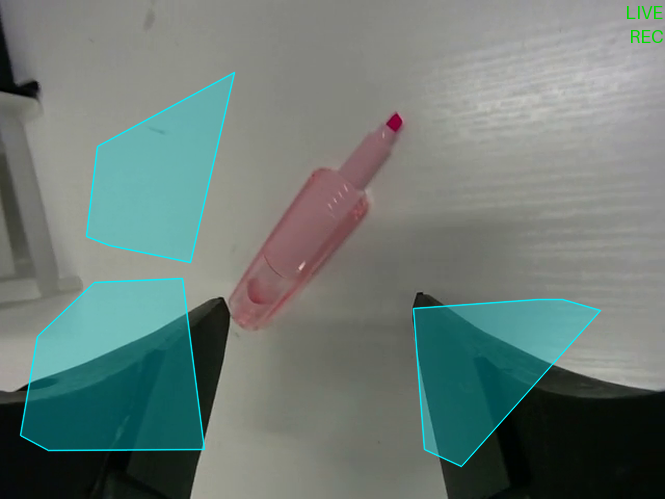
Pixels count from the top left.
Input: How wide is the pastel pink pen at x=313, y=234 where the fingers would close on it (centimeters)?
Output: 2.7 cm.
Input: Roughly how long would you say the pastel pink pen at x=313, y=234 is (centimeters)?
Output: 12.3 cm.
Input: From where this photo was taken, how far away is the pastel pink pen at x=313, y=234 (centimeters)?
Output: 17.1 cm.
